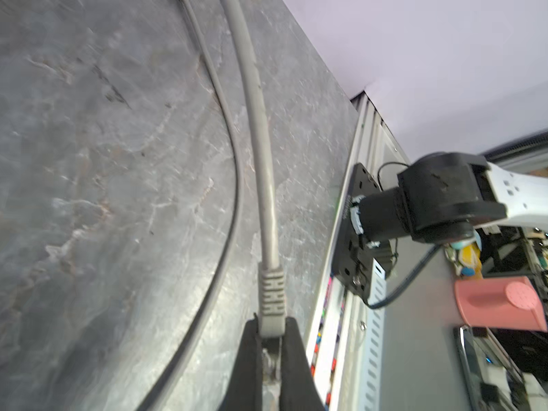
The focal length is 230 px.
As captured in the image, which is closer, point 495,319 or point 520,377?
point 495,319

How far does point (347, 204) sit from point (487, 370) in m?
0.55

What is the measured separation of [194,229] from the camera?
0.587 feet

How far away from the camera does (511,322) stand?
479 mm

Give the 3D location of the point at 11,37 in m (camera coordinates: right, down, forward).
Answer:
(-0.160, -0.095, 0.133)

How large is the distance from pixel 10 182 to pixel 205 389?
0.535ft

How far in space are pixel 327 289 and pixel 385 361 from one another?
0.425ft

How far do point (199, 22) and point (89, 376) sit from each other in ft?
0.97

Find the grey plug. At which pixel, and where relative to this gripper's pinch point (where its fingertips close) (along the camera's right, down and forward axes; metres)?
[273, 299], offset (0.004, -0.020, -0.016)

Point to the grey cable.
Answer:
[258, 142]

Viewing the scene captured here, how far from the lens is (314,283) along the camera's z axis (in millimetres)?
253

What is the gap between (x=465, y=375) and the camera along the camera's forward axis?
452 millimetres

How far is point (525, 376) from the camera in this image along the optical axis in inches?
25.25

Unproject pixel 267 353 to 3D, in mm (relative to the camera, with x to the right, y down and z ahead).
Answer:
(-2, 48, 81)

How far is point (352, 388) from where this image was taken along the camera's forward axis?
0.25 meters

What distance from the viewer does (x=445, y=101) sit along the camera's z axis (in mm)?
499

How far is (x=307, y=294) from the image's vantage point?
0.24 meters

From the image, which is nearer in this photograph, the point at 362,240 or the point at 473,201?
the point at 473,201

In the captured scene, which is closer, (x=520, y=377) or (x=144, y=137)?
(x=144, y=137)
